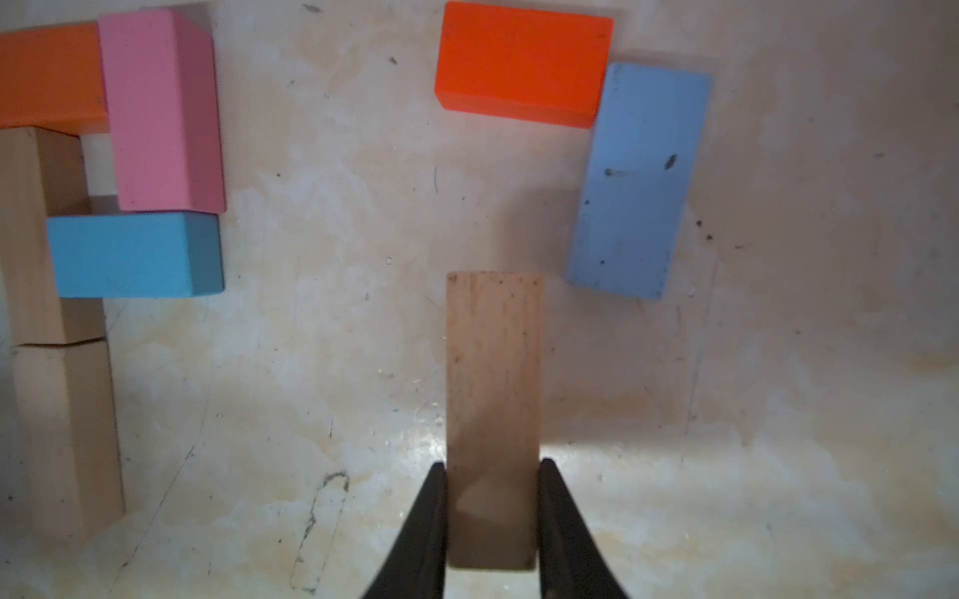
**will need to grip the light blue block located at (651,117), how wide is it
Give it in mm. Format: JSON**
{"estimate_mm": 29}

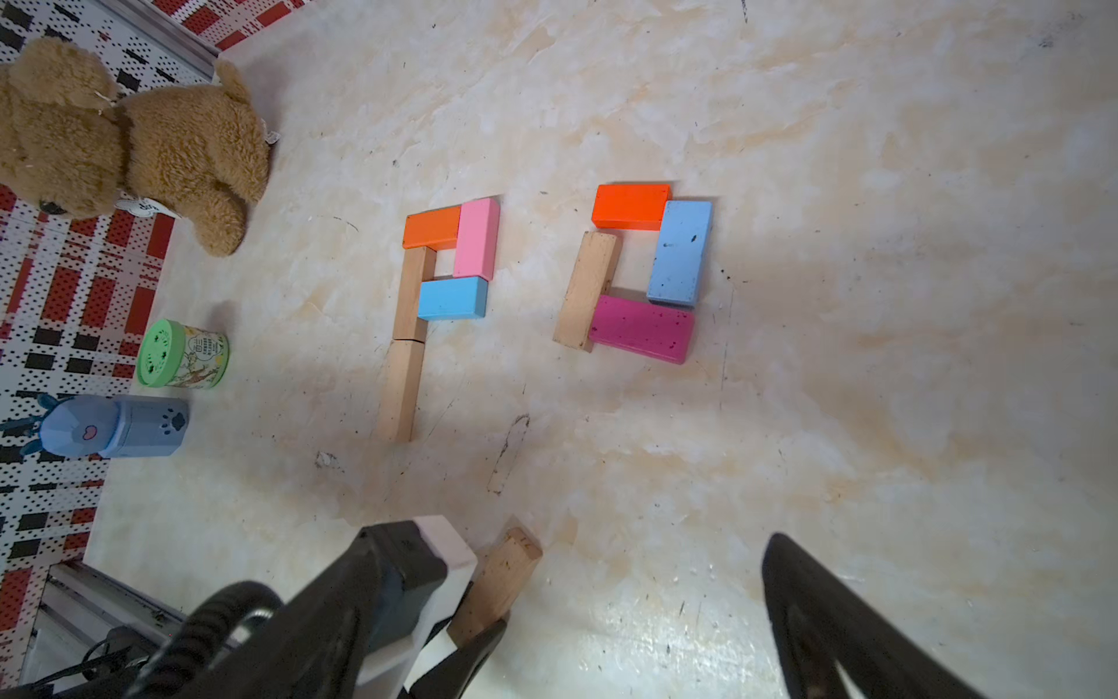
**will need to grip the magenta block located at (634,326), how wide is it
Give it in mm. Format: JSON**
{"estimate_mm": 30}

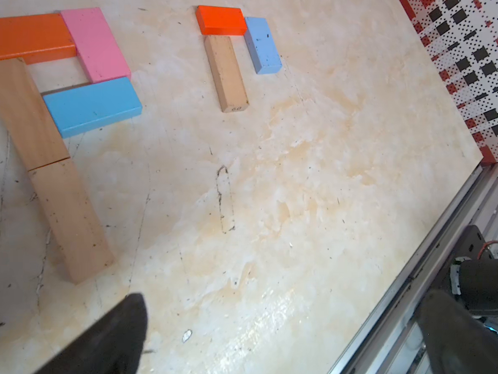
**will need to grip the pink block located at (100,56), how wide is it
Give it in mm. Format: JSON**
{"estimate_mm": 30}

